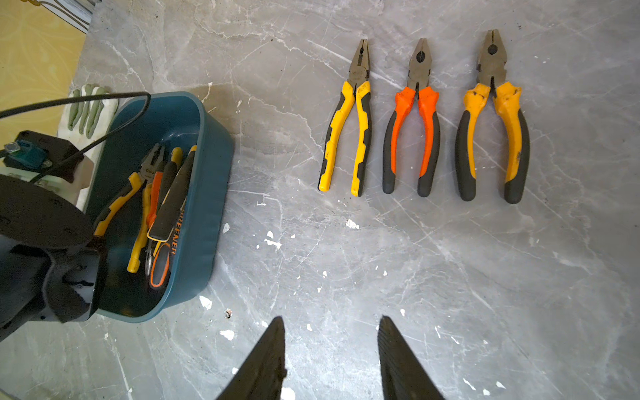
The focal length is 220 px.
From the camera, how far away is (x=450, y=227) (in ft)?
0.734

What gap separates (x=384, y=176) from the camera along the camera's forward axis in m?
0.238

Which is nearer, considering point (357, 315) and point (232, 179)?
point (357, 315)

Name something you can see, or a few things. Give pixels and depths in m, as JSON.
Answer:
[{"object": "table", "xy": [346, 277], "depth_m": 0.242}, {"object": "yellow-and-black pliers", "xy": [359, 72], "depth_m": 0.266}, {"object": "orange-and-grey pliers", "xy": [419, 72], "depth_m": 0.244}, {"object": "amber-and-grey pliers", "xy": [492, 69], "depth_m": 0.224}, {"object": "storage box", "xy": [207, 193], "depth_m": 0.263}]

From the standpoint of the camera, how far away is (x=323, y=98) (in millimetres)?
291

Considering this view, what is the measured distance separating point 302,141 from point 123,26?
18.80 inches

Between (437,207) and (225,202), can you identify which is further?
(225,202)

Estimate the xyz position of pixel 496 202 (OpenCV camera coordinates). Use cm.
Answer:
(16.3, 0.1, 21.6)

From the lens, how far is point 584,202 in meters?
0.197

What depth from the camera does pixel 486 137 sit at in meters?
0.229

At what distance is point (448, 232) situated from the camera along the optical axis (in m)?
0.223

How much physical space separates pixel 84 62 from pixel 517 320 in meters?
0.802

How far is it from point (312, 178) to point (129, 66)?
43.1 centimetres

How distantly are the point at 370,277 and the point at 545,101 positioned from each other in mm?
237

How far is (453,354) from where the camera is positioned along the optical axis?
0.669ft

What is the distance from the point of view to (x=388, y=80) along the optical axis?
27.2cm

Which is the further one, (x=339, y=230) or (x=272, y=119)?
(x=272, y=119)

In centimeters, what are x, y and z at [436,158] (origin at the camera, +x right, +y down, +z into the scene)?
(11.0, -4.0, 22.5)
